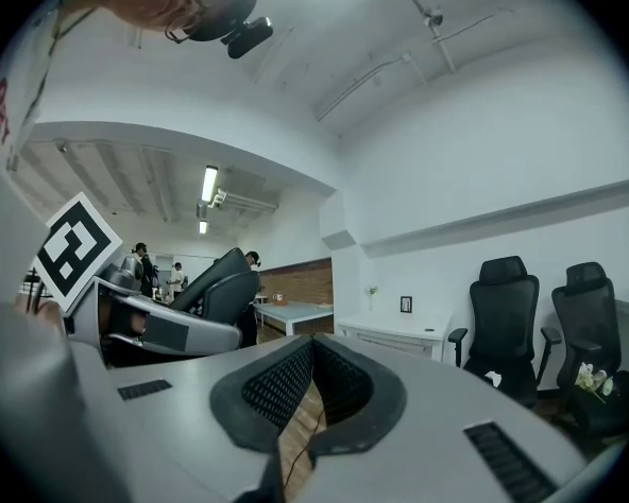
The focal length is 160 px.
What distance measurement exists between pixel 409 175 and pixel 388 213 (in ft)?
1.332

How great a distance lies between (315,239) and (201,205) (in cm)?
267.9

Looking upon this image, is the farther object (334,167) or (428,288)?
(334,167)

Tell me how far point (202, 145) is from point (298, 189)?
1953 mm

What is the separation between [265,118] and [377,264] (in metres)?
1.887

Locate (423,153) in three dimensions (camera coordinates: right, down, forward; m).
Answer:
(0.970, -0.887, 1.144)

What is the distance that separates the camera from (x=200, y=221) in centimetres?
379.9

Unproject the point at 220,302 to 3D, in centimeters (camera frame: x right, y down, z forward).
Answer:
(-9.5, 5.2, 14.5)

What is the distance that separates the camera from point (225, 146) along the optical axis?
106.6 centimetres

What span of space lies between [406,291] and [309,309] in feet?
3.790

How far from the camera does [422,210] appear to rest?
1.161 metres

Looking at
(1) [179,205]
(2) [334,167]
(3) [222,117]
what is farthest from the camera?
(1) [179,205]

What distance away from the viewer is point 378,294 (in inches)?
61.50

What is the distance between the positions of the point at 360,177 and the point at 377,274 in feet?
3.572

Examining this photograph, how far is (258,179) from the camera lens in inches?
113.06

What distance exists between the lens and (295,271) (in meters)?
2.815

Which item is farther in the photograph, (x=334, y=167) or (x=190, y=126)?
(x=334, y=167)

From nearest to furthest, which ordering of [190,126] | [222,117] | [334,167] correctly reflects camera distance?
[190,126]
[222,117]
[334,167]

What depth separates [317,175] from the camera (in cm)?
158.3

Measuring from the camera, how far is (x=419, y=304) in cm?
123.9

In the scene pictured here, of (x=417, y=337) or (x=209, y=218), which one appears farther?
(x=209, y=218)

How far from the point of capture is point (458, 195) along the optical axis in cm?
93.2

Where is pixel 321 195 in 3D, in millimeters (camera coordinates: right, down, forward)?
(81, -668, 1861)
